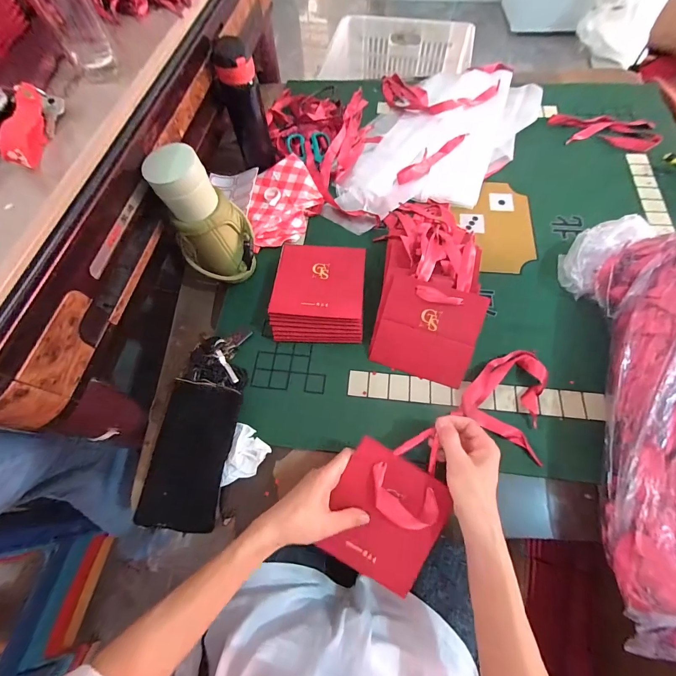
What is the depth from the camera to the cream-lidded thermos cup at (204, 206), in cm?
49.7
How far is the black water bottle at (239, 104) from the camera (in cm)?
59.9
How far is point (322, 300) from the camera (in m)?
0.514
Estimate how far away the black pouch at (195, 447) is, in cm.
45.9
